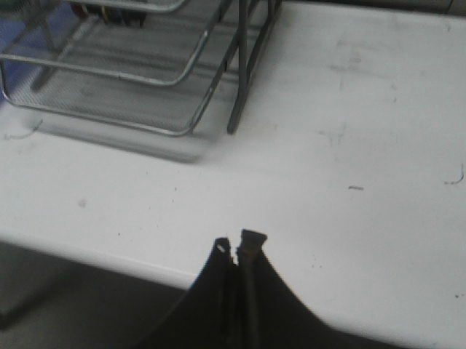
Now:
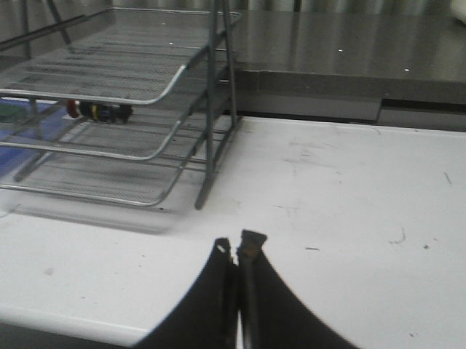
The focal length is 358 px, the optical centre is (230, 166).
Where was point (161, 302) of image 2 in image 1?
[196, 243]
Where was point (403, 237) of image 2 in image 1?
[461, 176]
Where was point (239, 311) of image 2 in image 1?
on the gripper
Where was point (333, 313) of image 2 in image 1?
[372, 263]
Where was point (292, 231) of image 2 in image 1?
[334, 164]
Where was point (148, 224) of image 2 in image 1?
[178, 150]
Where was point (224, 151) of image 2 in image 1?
[259, 54]
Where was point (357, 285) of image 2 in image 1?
[401, 232]
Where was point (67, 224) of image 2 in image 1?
[93, 148]
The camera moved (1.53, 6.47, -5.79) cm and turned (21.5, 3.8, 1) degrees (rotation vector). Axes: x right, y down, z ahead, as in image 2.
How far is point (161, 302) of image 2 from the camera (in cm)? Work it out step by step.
In image 1: (196, 243)
Lens distortion: small
With the camera's turn undone = (196, 243) rotated by (-21.5, -3.8, -1) degrees = (166, 407)
Parallax in y = 407 - 302 = 105 px
Pixels from centre = 407 - 166 = 241 px
Depth = (focal length · move down - pixels from centre · move ahead) / parallax = (358 · 6.47 - 241 · (-5.79)) / 105 = (2316.26 - (-1395.39)) / 105 = 3711.65 / 105 = 35.3 cm
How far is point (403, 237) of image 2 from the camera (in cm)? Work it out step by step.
In image 1: (461, 176)
Lens distortion: small
With the camera's turn undone = (461, 176) rotated by (-21.5, -3.8, -1) degrees = (447, 311)
Parallax in y = 311 - 237 = 74 px
Pixels from centre = 311 - 166 = 145 px
Depth = (focal length · move down - pixels from centre · move ahead) / parallax = (358 · 6.47 - 145 · (-5.79)) / 74 = (2316.26 - (-839.55)) / 74 = 3155.81 / 74 = 42.6 cm
